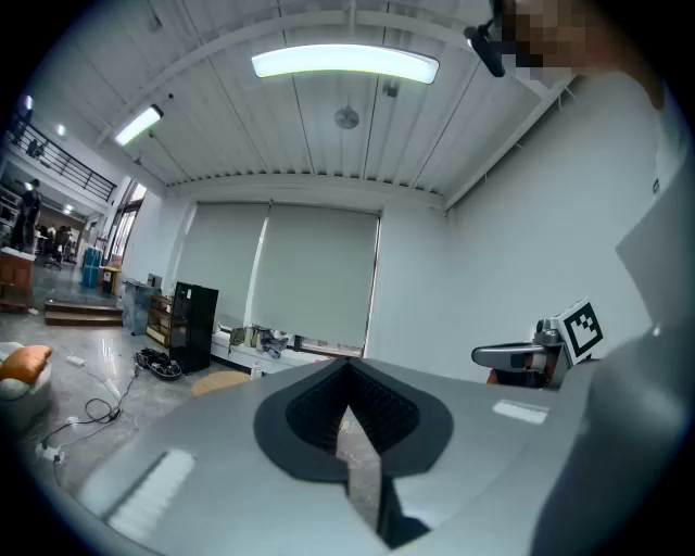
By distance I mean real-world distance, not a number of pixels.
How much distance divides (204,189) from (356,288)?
3250mm

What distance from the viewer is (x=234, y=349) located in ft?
6.14

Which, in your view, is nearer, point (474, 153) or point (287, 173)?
point (474, 153)

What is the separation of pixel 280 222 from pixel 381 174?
1677 mm

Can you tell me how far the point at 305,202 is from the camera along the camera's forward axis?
2434mm

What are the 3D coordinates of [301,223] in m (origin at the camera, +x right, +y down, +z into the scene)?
(-0.695, -0.826, 2.402)

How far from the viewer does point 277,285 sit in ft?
7.38

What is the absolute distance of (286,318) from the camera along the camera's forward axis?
217.1cm

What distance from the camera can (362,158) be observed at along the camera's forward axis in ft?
5.98

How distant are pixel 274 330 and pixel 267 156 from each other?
2.50 meters

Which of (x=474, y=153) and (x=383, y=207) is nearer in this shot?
(x=474, y=153)

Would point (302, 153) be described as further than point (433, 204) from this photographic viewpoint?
No

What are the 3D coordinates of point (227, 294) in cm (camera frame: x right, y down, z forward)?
(-187.0, 28.5, 223.8)

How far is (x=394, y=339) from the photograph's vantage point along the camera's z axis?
1939mm

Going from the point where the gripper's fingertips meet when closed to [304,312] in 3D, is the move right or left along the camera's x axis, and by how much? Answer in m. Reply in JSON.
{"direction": "left", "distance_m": 0.584}

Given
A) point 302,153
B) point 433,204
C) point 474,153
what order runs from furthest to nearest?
point 433,204, point 302,153, point 474,153

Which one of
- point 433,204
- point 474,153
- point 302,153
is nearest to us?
point 474,153

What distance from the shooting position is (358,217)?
2.40 meters

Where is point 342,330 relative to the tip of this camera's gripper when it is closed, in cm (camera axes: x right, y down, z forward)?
(-6.1, 67.4, 202.8)

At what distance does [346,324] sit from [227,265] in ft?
6.91

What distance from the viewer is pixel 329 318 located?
2166mm

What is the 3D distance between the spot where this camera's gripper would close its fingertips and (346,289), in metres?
2.12

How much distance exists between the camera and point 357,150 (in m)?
1.71

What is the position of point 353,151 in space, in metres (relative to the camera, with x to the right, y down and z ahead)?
(0.086, -1.551, 1.734)

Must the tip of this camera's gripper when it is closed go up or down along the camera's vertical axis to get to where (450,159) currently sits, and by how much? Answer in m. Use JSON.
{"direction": "up", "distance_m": 1.477}

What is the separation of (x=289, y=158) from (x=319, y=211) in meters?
0.90

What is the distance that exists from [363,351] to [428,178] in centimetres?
259.9
